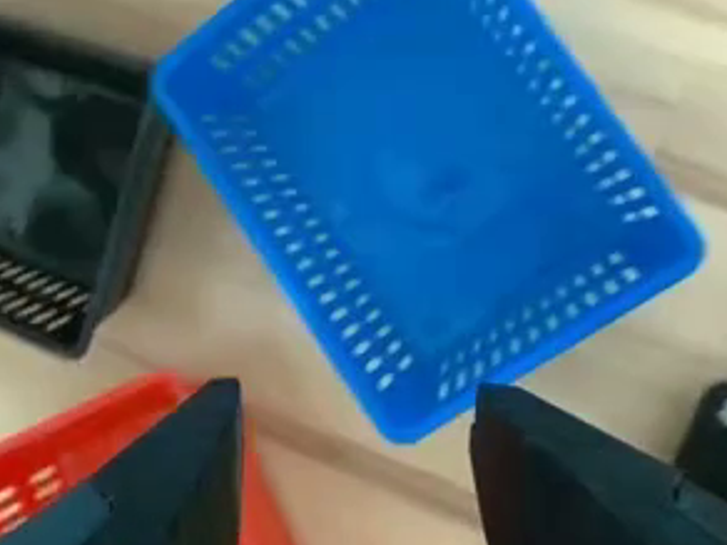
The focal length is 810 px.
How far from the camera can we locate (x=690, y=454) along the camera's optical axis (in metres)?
0.286

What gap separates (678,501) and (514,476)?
0.074ft

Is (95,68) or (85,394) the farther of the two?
(85,394)

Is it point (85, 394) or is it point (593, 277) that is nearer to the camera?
point (593, 277)

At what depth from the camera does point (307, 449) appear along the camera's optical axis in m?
0.339

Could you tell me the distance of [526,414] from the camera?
94 mm

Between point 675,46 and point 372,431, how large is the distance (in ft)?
0.609

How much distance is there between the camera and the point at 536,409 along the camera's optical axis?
3.78 inches

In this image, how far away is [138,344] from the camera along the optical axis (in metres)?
0.351

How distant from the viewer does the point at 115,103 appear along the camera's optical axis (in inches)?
13.41

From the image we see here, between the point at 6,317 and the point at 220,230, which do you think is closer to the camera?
the point at 6,317

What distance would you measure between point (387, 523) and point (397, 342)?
0.262ft

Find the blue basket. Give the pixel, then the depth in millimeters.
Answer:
(422, 177), 317 millimeters

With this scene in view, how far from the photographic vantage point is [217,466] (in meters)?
0.081

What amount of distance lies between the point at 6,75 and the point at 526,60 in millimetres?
228

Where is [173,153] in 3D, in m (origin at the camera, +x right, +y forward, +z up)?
(-0.082, 0.340, 0.051)

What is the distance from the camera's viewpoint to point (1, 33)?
0.311 meters

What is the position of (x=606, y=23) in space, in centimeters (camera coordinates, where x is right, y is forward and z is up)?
(8.8, 30.3, 9.1)
